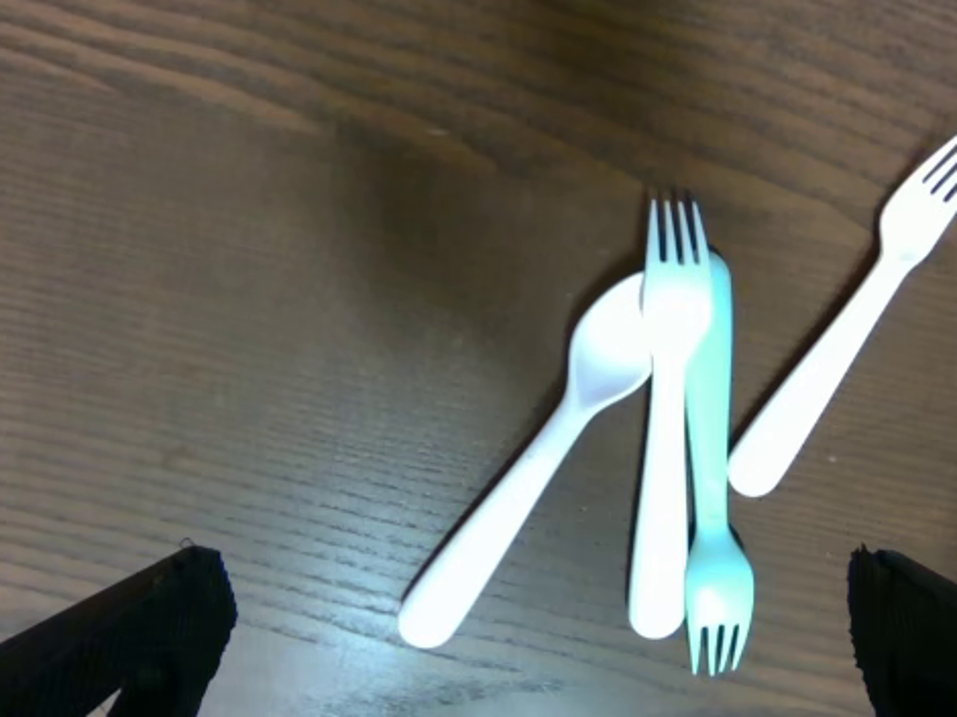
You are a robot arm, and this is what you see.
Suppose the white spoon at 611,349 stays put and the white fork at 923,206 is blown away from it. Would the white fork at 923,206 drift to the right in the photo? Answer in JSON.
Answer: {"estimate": "yes"}
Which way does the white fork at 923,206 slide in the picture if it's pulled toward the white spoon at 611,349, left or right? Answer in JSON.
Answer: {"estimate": "left"}
